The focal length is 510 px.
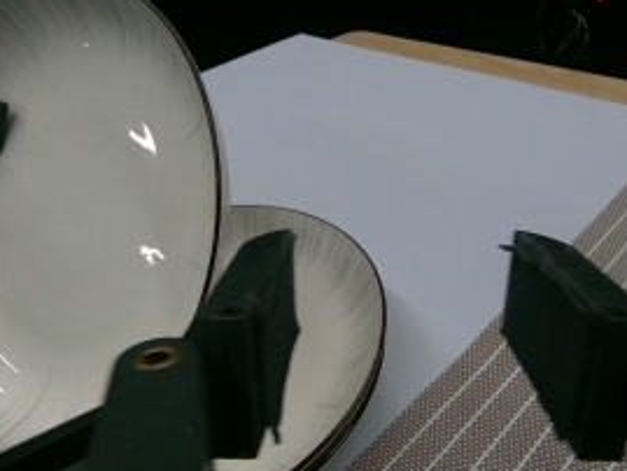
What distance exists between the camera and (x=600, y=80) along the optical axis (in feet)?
1.55

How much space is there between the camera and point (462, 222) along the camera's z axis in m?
0.31

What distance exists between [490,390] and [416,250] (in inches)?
4.09

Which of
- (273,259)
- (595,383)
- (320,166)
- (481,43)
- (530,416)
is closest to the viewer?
(595,383)

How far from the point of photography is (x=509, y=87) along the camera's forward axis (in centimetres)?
45.5

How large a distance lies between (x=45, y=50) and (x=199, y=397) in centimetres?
20.3

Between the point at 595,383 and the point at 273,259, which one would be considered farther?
the point at 273,259

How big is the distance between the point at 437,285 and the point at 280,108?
11.30 inches

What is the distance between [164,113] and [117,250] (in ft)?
0.20

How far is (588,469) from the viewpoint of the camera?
178mm

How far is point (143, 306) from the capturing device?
0.20 m

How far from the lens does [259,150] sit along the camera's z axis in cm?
43.2

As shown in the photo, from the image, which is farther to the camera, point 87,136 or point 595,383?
point 87,136

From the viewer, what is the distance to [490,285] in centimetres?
26.4

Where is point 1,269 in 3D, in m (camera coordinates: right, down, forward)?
(-0.133, 0.015, 0.228)

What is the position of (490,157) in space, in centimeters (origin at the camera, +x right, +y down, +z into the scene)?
(13.2, -5.8, 36.7)

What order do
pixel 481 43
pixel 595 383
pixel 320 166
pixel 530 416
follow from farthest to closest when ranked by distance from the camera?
pixel 481 43 > pixel 320 166 > pixel 530 416 > pixel 595 383

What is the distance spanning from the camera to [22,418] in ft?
0.67

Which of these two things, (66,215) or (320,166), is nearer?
(66,215)

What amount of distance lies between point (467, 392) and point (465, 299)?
58 mm

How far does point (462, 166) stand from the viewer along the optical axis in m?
0.36

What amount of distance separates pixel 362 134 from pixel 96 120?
0.25 meters

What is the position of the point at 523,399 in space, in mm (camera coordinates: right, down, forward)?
(90, 70, 207)
